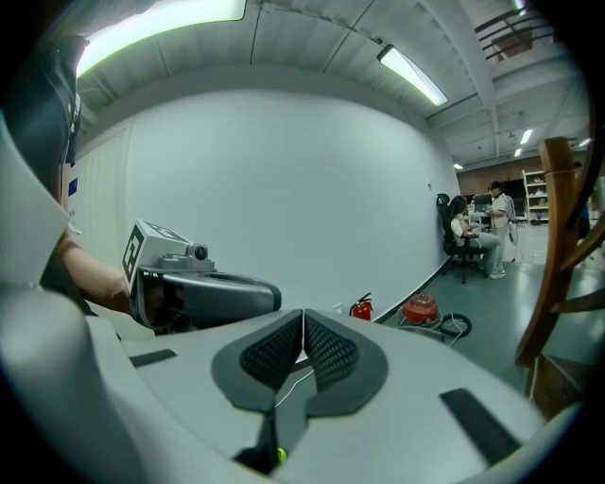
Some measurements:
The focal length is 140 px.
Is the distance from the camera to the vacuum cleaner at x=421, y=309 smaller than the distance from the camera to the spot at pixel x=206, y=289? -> No.
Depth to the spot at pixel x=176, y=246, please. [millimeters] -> 132 mm.
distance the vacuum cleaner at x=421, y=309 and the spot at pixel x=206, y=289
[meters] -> 1.08 m.
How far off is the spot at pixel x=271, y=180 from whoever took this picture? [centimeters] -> 82 cm.
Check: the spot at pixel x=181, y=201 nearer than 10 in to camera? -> No.
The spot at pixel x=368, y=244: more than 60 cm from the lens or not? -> Yes.
